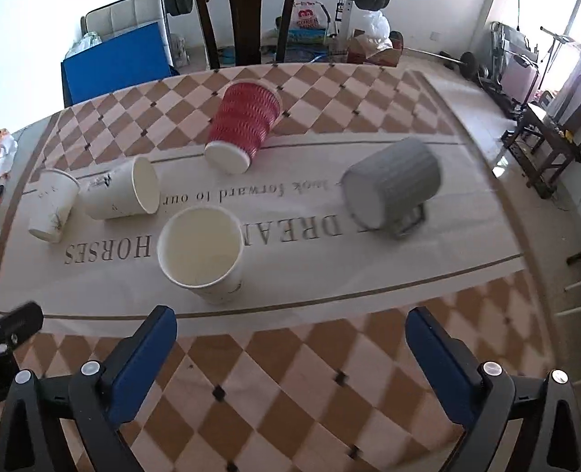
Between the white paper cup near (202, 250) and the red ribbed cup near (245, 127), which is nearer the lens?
The white paper cup.

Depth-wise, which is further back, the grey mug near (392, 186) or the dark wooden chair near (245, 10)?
The dark wooden chair.

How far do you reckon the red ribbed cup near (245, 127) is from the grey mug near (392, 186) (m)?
0.187 m.

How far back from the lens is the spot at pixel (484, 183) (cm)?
38.9 cm.

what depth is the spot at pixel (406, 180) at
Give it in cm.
28.0 cm.

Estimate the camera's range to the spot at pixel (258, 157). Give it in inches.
15.0 in.

